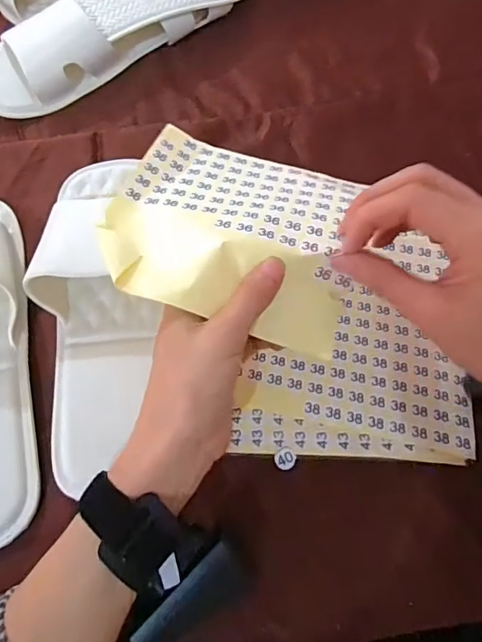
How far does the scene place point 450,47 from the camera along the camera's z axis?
487mm

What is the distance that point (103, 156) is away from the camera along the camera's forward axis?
0.438 m

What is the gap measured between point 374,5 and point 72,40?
35.1cm

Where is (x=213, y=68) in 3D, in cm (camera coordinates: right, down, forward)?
(-3.0, -27.5, 48.3)

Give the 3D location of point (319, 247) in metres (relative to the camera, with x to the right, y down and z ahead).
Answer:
(0.047, -0.045, 0.286)

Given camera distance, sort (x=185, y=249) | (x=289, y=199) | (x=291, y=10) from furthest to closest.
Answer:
(x=291, y=10) > (x=289, y=199) > (x=185, y=249)

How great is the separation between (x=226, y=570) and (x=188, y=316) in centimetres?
15.1

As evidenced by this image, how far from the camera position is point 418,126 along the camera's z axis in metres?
0.446

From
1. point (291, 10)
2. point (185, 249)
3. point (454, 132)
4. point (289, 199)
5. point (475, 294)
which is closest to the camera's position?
point (475, 294)

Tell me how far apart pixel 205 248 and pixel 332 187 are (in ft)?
0.372

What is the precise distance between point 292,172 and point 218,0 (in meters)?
0.285

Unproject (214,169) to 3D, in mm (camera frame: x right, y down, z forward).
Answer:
(-20, -113, 340)

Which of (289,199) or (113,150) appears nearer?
(289,199)

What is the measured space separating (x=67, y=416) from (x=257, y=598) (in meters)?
0.159

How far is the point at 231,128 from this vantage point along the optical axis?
435 mm

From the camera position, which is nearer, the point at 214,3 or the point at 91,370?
the point at 91,370

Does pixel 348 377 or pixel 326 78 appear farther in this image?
pixel 326 78

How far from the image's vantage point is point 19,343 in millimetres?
351

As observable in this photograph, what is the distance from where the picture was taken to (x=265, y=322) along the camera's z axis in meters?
0.285

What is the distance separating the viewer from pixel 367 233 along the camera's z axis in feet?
0.771

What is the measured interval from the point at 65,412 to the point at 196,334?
127mm

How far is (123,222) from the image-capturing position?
0.968 feet

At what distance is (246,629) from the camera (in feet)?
0.953
